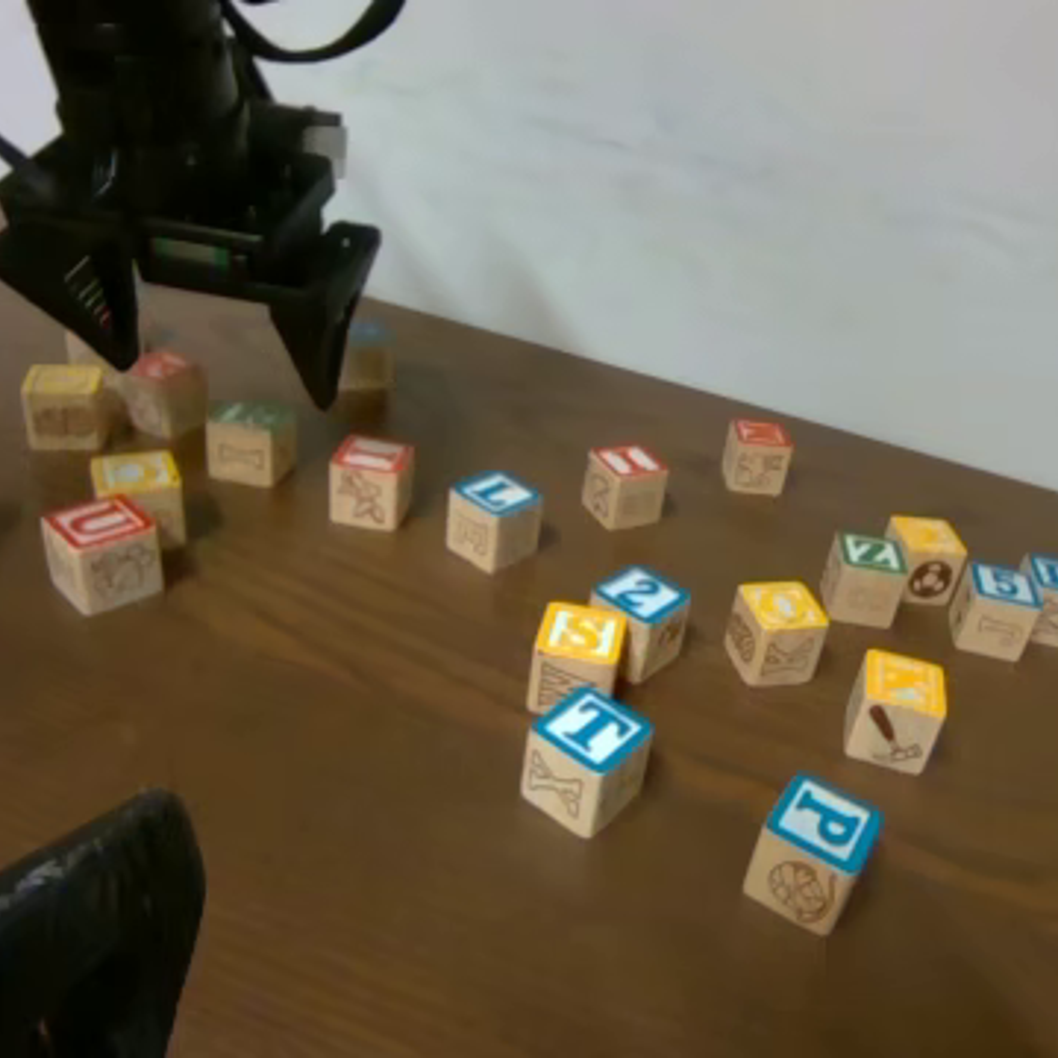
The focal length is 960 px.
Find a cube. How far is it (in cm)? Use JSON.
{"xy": [636, 592], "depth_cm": 37.3}
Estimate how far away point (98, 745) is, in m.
0.304
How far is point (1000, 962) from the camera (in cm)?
29.5
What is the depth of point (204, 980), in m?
0.246
